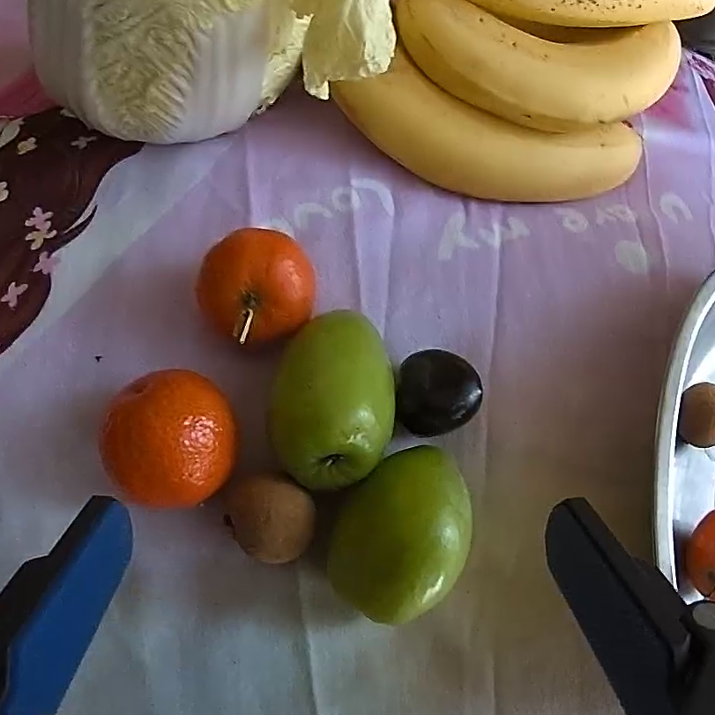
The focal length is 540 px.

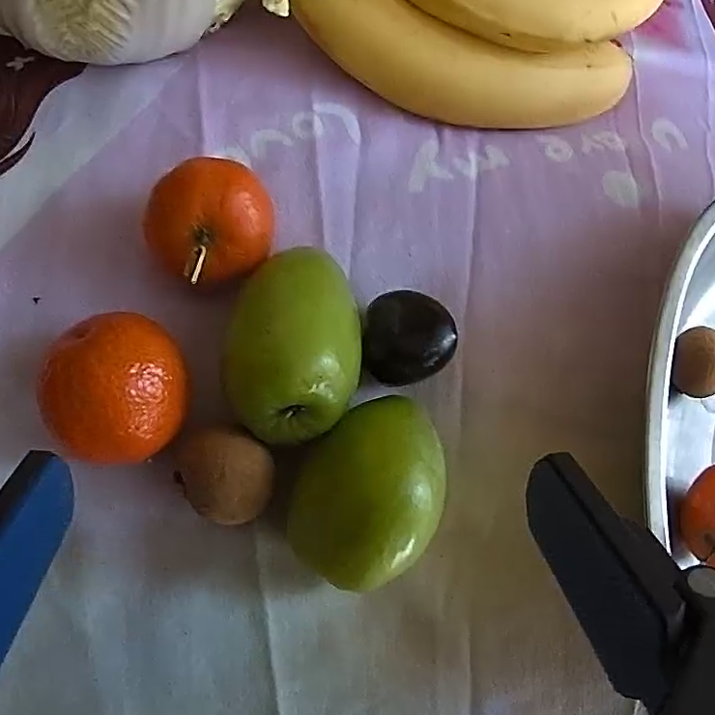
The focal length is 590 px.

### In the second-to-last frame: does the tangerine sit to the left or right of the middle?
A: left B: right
A

